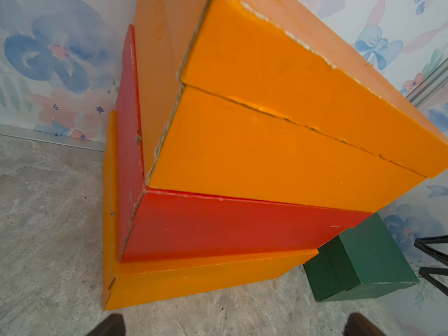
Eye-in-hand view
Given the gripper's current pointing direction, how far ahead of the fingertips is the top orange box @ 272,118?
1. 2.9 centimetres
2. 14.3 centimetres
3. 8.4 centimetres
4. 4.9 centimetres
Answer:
3.
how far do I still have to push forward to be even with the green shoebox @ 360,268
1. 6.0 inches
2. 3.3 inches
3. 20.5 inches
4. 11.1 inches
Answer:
4.
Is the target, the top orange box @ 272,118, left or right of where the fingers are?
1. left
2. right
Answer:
2.
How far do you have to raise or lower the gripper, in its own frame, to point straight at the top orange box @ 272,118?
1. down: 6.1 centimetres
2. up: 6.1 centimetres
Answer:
2.
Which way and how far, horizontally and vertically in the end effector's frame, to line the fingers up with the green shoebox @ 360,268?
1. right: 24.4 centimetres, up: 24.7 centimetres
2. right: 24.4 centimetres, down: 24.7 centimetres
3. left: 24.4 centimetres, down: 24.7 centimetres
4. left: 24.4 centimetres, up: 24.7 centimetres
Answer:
2.
